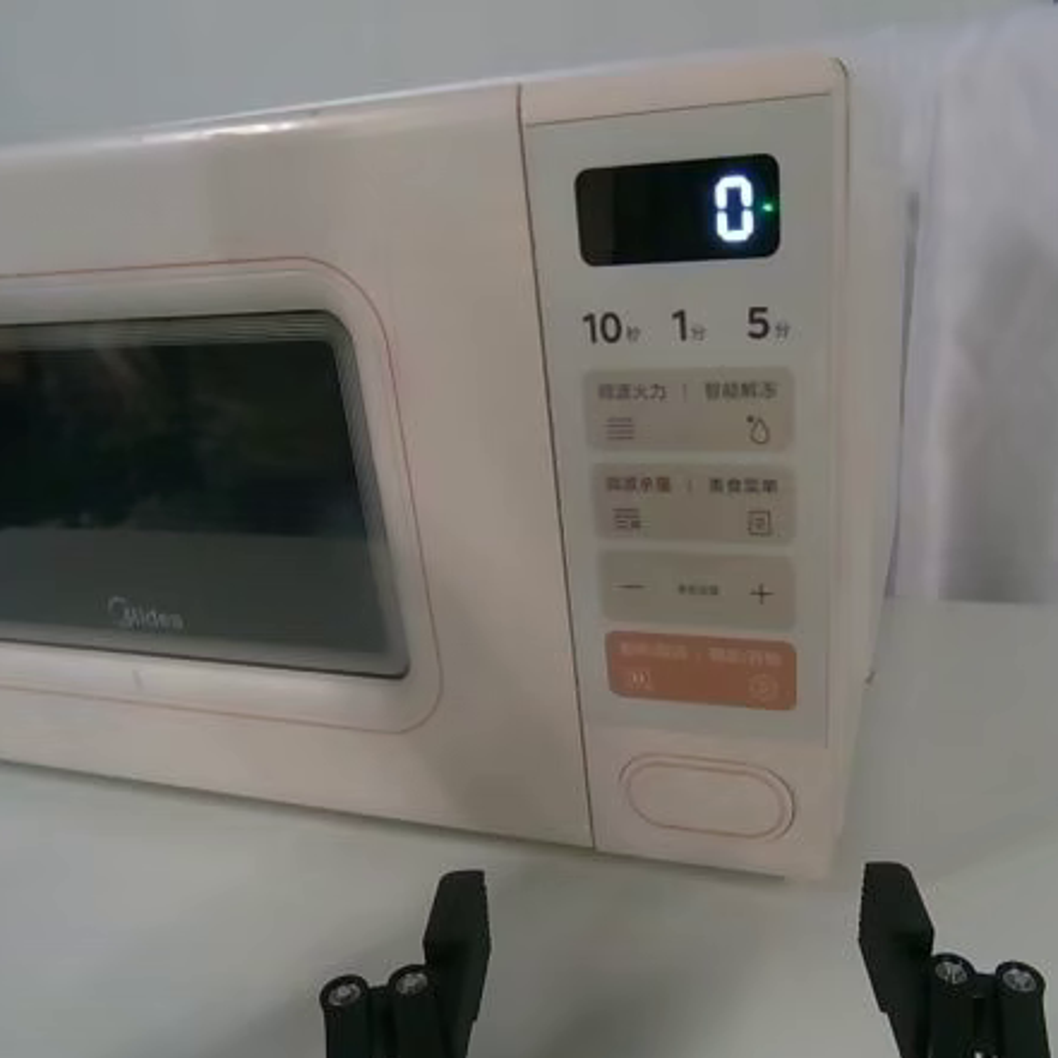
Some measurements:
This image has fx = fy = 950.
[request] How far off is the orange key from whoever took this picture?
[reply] 28.8 cm.
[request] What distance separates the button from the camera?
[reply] 30.5 cm.
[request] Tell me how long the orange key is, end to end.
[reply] 5.8 cm.
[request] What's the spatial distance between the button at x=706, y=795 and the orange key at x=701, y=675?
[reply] 4.4 cm.
